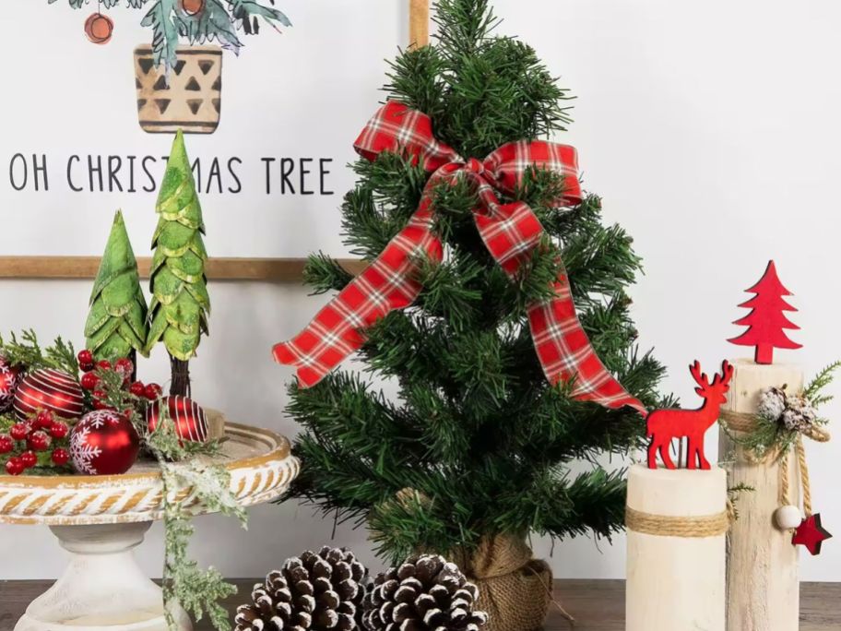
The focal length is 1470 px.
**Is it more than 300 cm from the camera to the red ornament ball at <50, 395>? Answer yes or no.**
no

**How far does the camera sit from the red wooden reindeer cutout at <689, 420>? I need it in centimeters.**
The camera is 122.5 cm from the red wooden reindeer cutout at <689, 420>.

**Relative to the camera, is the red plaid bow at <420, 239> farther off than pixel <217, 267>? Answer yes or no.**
no

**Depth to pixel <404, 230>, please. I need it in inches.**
Roughly 51.4 in.

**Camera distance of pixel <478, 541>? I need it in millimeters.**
1345 mm or so.

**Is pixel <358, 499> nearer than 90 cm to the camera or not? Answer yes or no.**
no

